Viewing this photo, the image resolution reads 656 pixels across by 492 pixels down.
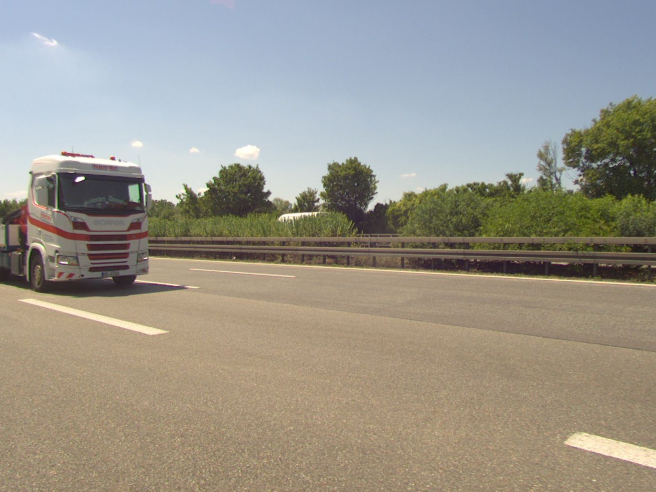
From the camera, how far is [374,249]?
24.0 m

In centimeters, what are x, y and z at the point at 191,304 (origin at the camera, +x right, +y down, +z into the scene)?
(-291, 120, 1116)

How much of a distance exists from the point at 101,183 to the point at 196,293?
17.0 feet

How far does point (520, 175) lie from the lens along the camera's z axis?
136 feet

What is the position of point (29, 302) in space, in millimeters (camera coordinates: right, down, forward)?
(-6756, 1238, 11853)

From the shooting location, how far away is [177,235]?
29733 mm

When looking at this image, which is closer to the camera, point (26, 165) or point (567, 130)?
point (26, 165)

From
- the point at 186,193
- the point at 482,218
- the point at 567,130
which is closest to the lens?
the point at 482,218

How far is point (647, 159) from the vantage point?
112 feet

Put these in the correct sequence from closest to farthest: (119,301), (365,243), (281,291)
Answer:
(119,301), (281,291), (365,243)

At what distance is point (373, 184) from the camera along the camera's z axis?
166ft

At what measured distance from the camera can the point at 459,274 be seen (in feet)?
55.9

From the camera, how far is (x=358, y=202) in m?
50.9

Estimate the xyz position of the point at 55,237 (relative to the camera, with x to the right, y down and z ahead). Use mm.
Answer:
(-7595, -224, 14520)

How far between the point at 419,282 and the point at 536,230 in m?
4.35

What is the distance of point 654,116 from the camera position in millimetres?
32579

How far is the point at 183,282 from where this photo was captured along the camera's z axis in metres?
16.3

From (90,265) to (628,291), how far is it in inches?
557

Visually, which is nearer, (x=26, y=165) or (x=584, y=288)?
(x=584, y=288)

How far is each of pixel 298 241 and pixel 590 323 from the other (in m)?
15.8

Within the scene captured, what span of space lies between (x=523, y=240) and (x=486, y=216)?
10.1 feet

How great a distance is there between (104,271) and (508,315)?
11.8 metres
